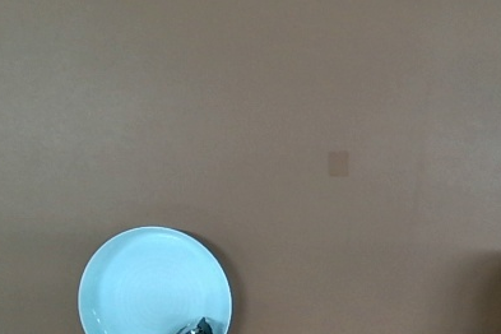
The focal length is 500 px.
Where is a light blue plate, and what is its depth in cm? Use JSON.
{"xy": [152, 279], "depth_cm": 59.9}
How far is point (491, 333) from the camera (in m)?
0.590
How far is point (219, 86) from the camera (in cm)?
58.1
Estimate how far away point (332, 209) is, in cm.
58.6
